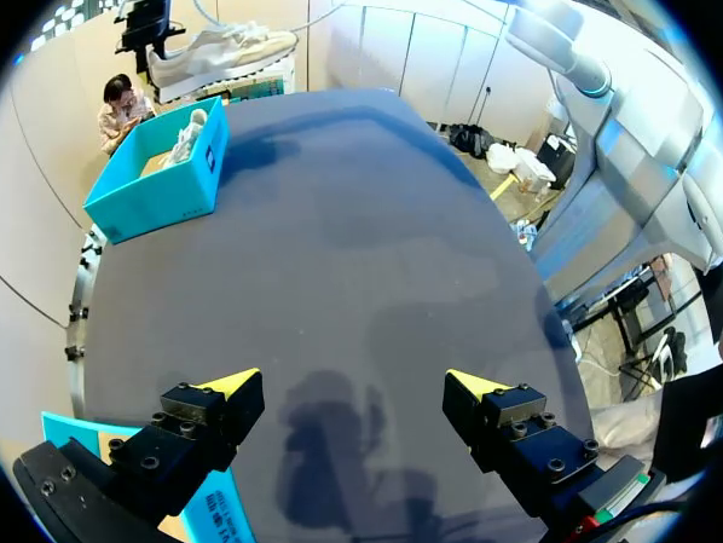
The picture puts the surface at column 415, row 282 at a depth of 42.0 cm.
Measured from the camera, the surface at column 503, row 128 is 213.4 cm away.
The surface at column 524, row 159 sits 187.8 cm from the camera.
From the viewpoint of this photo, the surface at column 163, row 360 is 29.6 cm away.
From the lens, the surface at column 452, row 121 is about 212.2 cm away.
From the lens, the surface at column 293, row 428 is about 28.3 cm away.
